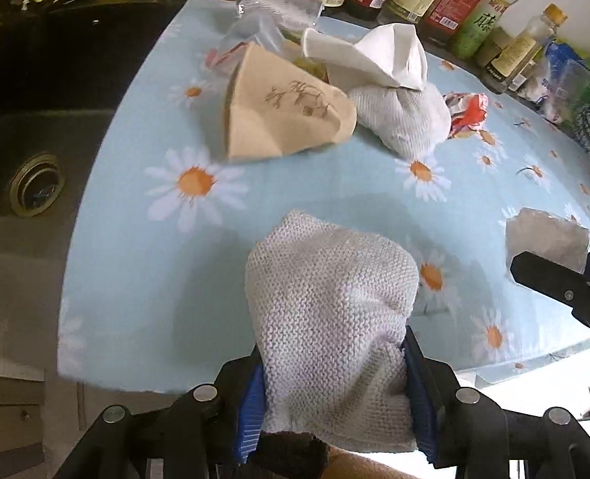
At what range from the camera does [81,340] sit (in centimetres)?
13.7

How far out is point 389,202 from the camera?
232mm

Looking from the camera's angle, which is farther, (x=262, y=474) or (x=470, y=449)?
(x=262, y=474)

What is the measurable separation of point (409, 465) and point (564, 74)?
128.0 cm

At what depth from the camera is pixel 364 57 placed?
19.0 centimetres

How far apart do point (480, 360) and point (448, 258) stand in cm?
8.4

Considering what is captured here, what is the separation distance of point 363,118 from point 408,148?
4.4cm

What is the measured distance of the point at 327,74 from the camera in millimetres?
252

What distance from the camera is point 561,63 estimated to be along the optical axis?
373mm

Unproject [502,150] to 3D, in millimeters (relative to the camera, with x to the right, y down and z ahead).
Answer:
(257, -119, 331)

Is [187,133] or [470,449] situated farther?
[187,133]

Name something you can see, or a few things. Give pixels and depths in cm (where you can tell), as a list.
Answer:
- white knitted cloth wad (332, 319): 9.8 cm
- folded white paper (379, 53): 18.8 cm
- printed sprig (300, 92): 18.2 cm
- black sink (2, 128)
- crinkled clear bag (275, 10)
- red-and-white crumpled wrapper (466, 113): 25.2 cm

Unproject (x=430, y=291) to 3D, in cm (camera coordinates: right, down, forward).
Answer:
(9.5, 3.6, 20.8)

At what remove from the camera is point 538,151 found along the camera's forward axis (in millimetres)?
380

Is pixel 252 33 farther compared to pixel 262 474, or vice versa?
pixel 262 474

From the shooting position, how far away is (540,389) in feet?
3.757

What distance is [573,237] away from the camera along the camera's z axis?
0.132m

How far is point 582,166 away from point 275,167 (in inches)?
26.26
